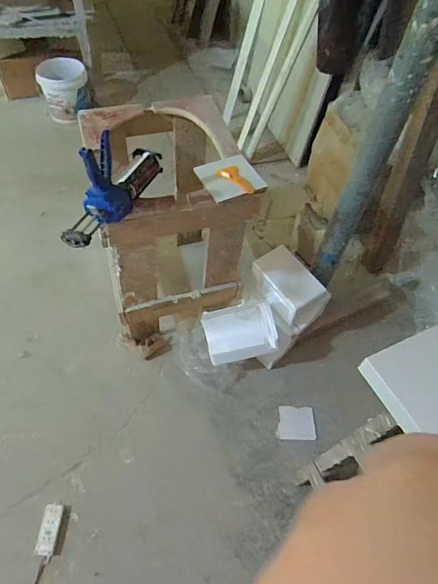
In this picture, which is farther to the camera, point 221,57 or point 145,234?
point 221,57

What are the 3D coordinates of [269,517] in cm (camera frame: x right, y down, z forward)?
(15.6, 69.3, 125.0)

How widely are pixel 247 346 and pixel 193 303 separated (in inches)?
9.29

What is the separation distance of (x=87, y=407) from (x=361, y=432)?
94.8cm

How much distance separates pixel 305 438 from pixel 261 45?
6.191ft

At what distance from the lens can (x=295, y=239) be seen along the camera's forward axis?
177.4cm

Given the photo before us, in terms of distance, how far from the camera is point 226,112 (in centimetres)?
199.1

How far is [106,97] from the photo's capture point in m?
2.36

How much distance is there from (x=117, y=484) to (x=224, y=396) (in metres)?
0.45

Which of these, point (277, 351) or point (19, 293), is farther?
point (19, 293)

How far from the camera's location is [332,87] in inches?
68.00

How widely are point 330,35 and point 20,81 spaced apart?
164.8 centimetres

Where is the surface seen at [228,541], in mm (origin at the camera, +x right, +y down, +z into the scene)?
(29, 757, 1229)

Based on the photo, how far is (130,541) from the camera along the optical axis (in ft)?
3.96

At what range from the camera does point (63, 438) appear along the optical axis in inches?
52.46

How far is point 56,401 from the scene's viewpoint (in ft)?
4.60

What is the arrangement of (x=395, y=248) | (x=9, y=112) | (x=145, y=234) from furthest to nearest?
(x=9, y=112)
(x=395, y=248)
(x=145, y=234)

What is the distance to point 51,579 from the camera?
1.09m

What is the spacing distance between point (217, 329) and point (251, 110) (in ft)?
3.48

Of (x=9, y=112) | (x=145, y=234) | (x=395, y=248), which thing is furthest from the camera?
(x=9, y=112)

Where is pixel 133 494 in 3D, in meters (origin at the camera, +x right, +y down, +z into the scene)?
(-0.267, 0.635, 1.267)

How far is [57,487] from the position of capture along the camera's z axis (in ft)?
3.99

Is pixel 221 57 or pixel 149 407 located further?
pixel 221 57
